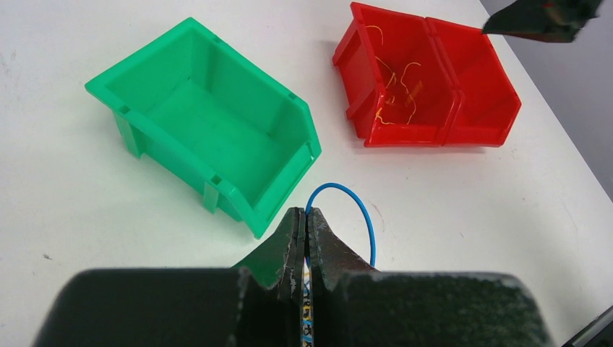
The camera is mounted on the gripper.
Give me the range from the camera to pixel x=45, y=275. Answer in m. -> Approximately 0.247 m.
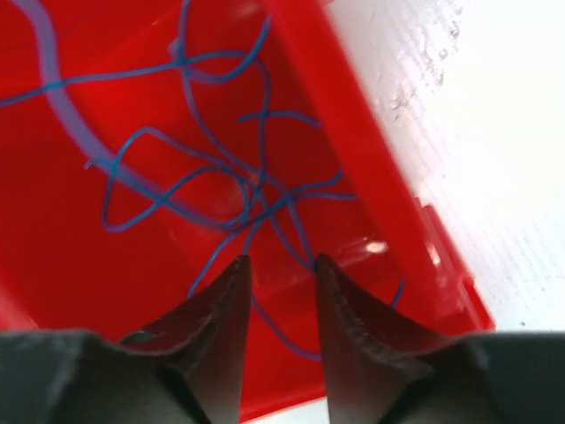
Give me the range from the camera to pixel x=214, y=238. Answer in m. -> Approximately 0.181 m.
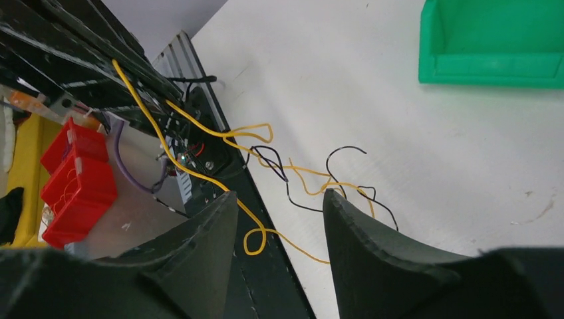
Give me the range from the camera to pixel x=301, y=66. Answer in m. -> Approximately 0.431 m.
